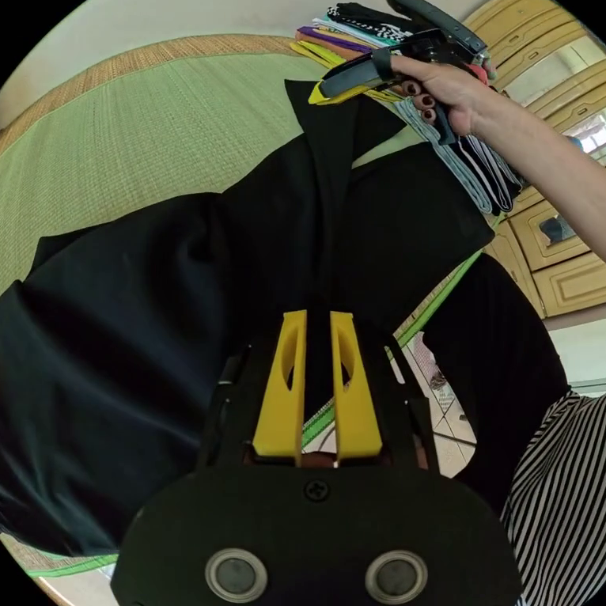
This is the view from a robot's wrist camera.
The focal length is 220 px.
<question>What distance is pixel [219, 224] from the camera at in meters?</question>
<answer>0.209 m</answer>
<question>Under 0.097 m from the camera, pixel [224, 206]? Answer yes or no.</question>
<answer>No</answer>
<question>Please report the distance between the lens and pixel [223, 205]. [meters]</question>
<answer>0.218 m</answer>
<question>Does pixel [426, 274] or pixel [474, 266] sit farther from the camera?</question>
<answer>Pixel [474, 266]</answer>
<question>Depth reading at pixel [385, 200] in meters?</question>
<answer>0.305 m</answer>
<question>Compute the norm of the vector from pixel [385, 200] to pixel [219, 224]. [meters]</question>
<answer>0.241 m</answer>
